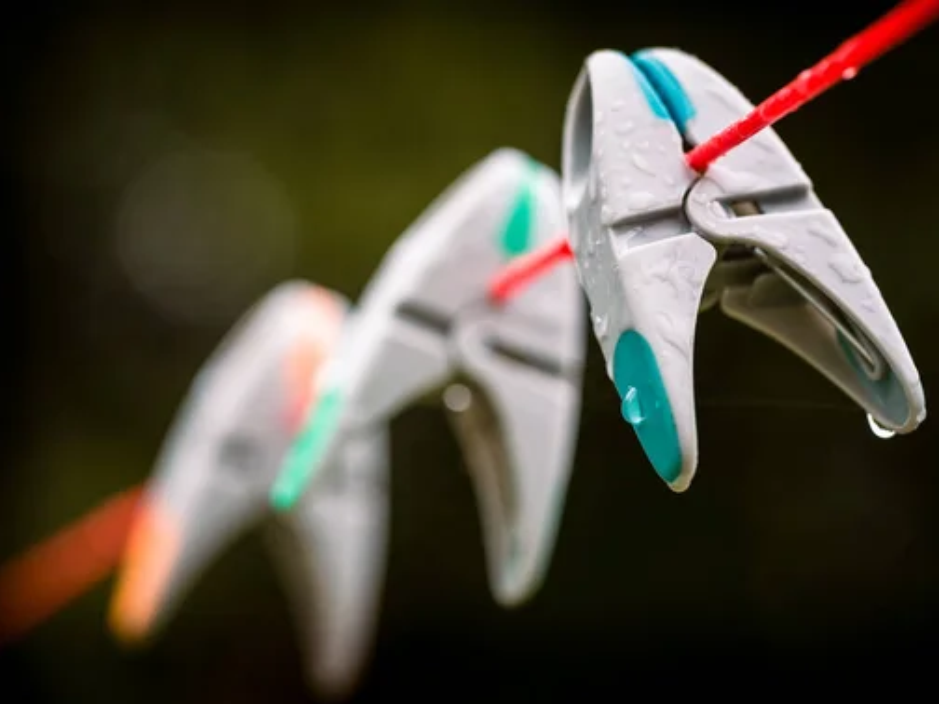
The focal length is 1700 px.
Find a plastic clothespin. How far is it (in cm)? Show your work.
Pixel: (470, 362)
Edges: (470, 168), (503, 604)
Apparent size = √((503 - 470)² + (604 - 168)²) = 437 px
Actual size ≈ 7.0 cm
Distance from the camera = focal length × actual size / apparent size = 1700 × 7.0 / 437 = 27.2 cm
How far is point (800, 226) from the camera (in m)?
0.202
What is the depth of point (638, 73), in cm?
21.5
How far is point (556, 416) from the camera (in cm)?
27.5
